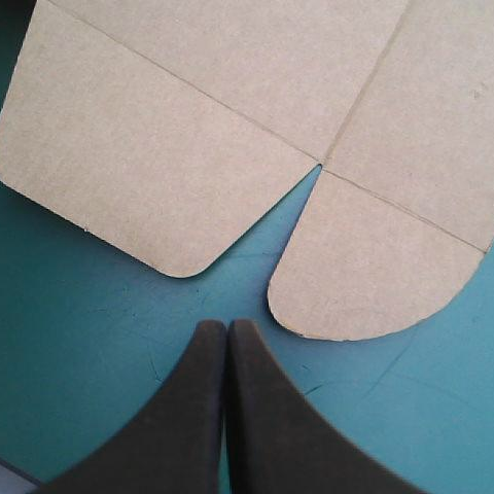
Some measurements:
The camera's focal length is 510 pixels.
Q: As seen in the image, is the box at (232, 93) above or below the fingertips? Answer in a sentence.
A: The box at (232, 93) appears above the fingertips in the image.
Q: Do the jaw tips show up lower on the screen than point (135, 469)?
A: No.
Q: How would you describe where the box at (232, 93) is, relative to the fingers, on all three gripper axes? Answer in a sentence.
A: The fingertips need to go 0.004 m to the right, 0.042 m up and 0.174 m forward.
